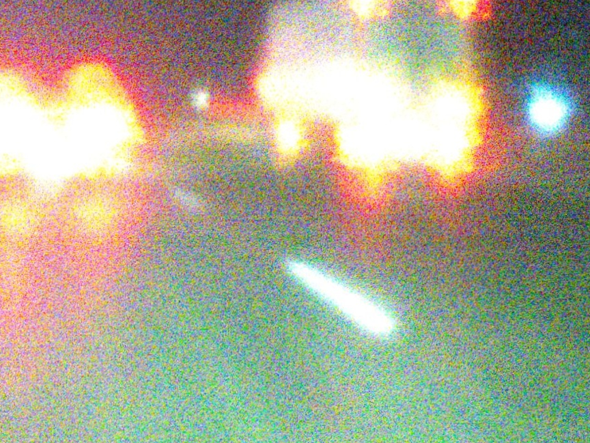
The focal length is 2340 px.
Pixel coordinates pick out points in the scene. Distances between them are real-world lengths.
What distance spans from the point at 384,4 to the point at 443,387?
38041 mm

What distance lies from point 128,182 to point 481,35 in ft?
57.0

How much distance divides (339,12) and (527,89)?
4.35m

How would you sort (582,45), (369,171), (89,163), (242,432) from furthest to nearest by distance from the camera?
(582,45), (369,171), (89,163), (242,432)

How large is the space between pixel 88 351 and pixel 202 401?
6.75ft

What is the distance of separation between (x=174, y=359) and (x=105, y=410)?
2053mm

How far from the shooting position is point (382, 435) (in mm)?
10704

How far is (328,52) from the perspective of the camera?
1973 inches

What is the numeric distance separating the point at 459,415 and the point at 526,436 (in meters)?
0.45

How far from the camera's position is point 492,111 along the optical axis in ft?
165

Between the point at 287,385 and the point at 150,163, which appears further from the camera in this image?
the point at 150,163

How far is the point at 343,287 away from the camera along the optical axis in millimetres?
19094

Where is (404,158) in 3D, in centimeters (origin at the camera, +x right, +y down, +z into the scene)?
(234, -135, 5018)

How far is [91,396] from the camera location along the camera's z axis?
11.8 metres

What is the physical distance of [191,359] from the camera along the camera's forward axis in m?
13.5

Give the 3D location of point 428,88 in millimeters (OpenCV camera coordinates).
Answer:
(2851, -2818, 50199)

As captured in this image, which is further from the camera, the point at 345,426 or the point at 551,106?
the point at 551,106

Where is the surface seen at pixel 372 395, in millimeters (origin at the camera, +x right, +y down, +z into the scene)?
(394, 882, 12033)

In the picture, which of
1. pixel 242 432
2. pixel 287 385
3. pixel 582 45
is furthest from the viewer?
pixel 582 45

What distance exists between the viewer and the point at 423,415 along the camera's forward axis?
11.0 meters

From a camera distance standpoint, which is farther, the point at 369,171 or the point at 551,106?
the point at 551,106

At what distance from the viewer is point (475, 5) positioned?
50.2 m

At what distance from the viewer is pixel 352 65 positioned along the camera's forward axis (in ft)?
164
